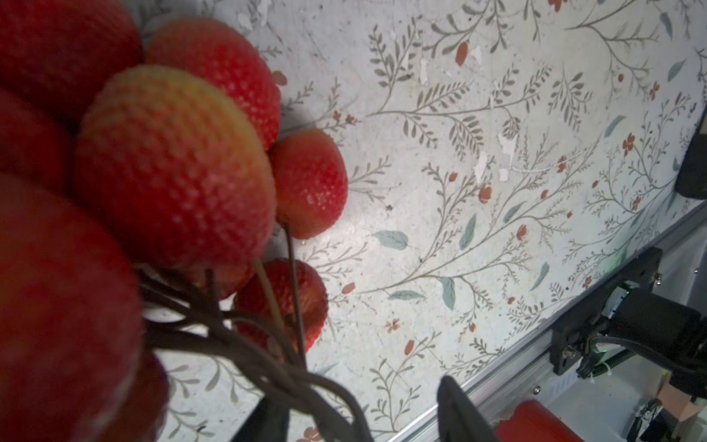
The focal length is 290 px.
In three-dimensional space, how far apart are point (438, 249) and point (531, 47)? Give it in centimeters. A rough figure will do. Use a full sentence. The direct distance between point (438, 249) and point (531, 47) works out to 13 cm.
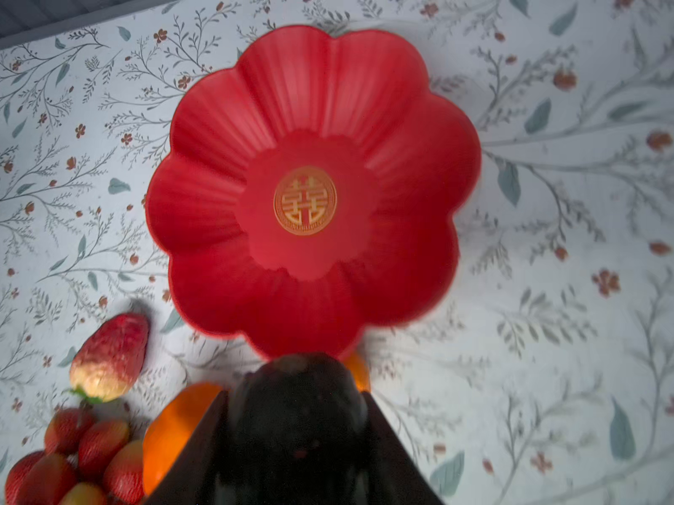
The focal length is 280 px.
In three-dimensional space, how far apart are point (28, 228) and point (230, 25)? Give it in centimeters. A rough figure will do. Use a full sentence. The direct distance between point (28, 228) and point (230, 25) works out to 33 cm.
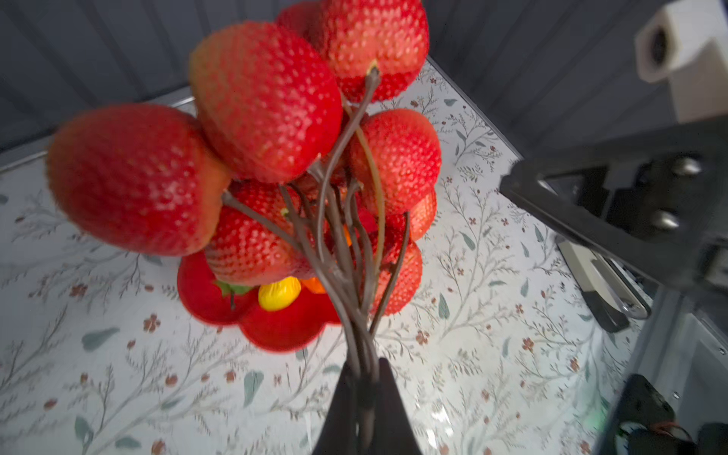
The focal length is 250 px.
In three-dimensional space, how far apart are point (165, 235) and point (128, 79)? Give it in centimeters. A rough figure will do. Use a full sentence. The direct distance between point (165, 235) and point (128, 79) works out to 43 cm.
